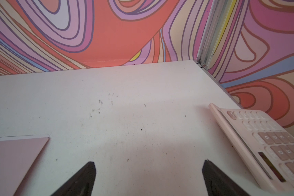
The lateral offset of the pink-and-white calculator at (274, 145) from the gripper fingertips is 18.2 cm to the right.
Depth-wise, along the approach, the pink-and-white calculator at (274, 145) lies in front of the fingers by 5.7 cm.
